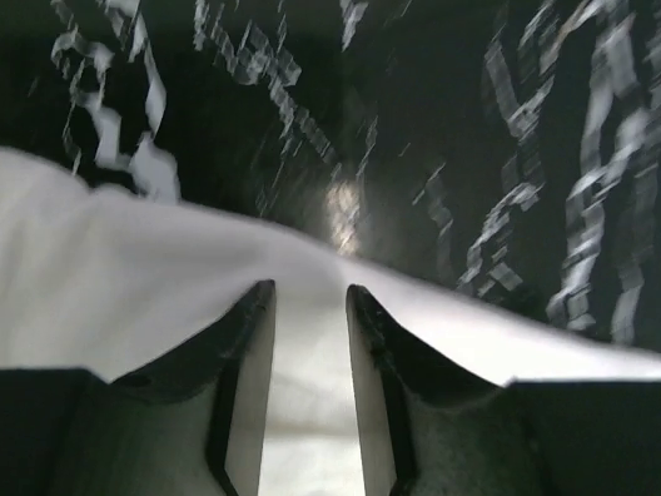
Quick one: how much further out is the surface at (507, 219) than the surface at (228, 149)?
Around 67 mm.
Report the depth difference of the surface at (528, 278) with respect to the surface at (90, 348).
Around 92 mm.
I'm wondering how far the surface at (90, 348) is from the surface at (203, 332).
Around 61 mm.
camera to the surface at (203, 332) distance pls
Around 101 mm.
Tell me how far into the scene the surface at (322, 388) sits, measured from the camera.
Around 170 mm.
